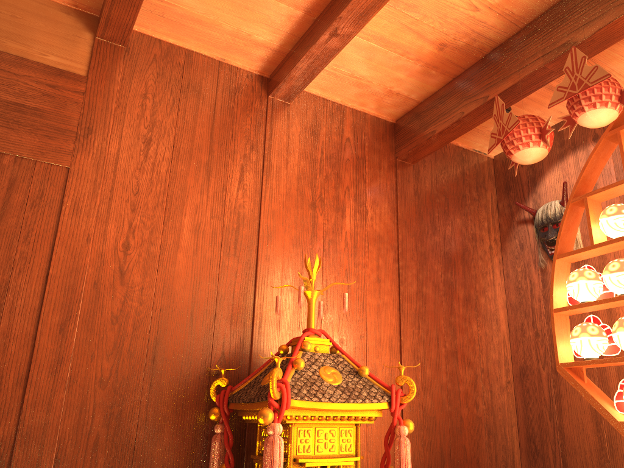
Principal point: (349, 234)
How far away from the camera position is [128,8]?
2147mm

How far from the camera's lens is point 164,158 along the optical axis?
2340mm

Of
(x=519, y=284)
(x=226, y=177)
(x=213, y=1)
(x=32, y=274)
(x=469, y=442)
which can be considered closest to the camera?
(x=32, y=274)

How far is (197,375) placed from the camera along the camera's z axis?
85.0 inches

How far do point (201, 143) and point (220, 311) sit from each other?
77cm

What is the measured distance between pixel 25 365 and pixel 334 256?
4.51 feet

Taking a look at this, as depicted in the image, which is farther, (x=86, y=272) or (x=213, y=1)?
(x=213, y=1)

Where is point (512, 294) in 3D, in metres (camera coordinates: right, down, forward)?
(0.98, 0.36, 3.24)

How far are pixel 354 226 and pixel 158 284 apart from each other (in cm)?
104

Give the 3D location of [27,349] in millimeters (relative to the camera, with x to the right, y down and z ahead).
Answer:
(-1121, 401, 1872)

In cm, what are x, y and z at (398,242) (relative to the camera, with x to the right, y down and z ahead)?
(27, 5, 292)

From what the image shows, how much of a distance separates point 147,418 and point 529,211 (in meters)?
2.29

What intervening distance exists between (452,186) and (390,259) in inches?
28.6

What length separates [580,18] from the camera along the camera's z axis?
2153 mm

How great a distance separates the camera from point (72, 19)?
90.2 inches

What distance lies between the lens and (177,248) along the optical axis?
226 cm

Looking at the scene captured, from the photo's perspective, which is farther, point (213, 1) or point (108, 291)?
point (213, 1)

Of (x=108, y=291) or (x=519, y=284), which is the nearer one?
(x=108, y=291)

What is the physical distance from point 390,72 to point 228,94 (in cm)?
81

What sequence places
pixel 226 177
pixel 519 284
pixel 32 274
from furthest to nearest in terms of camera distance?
pixel 519 284, pixel 226 177, pixel 32 274

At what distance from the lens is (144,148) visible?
2302 millimetres

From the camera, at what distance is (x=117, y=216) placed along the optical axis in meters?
2.16

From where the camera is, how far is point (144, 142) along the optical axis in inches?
90.9
